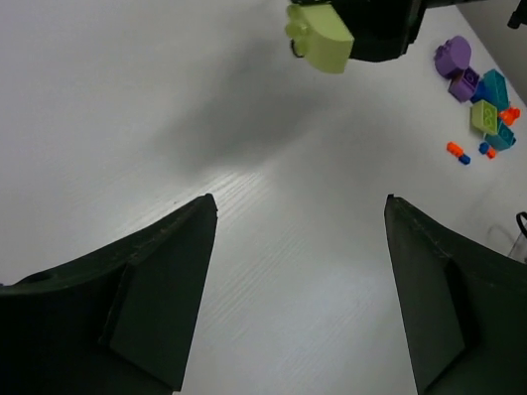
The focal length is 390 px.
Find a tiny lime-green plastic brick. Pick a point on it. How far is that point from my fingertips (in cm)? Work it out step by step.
Where the fingertips would meet: at (298, 205), depth ≈ 14.9 cm
Tiny lime-green plastic brick: at (483, 111), depth ≈ 57.5 cm
Ahead = object depth - fingertip depth = 57.5 - 14.9 = 42.6 cm
Right of the fingertips ≈ 25.5 cm
Down from the fingertips ≈ -8.6 cm
Total distance = √(ahead² + right² + down²) = √(42.6² + 25.5² + (-8.6)²) = 50.4 cm
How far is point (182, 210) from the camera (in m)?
0.125
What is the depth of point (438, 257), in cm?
8.7
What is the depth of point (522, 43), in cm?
69.4
